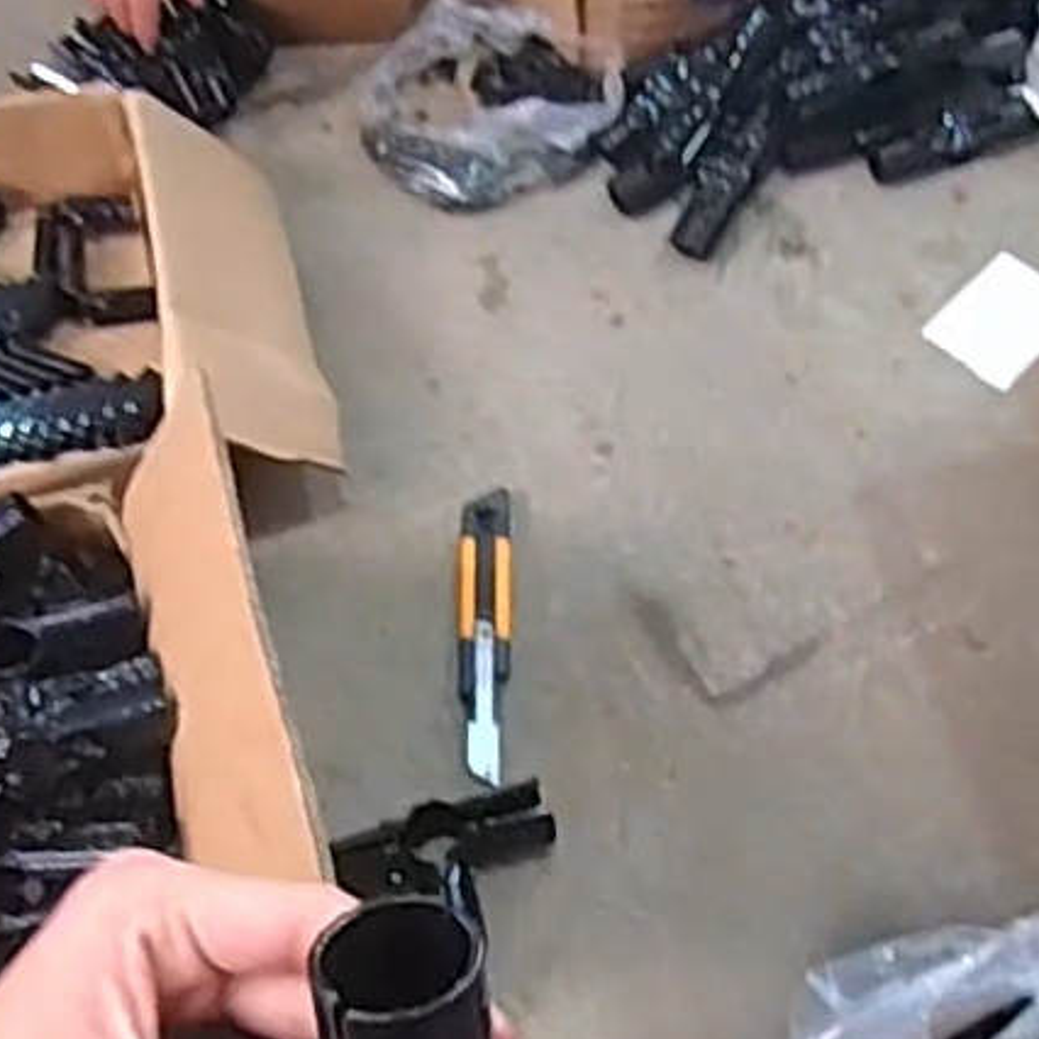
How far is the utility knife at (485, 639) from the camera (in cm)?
87.0
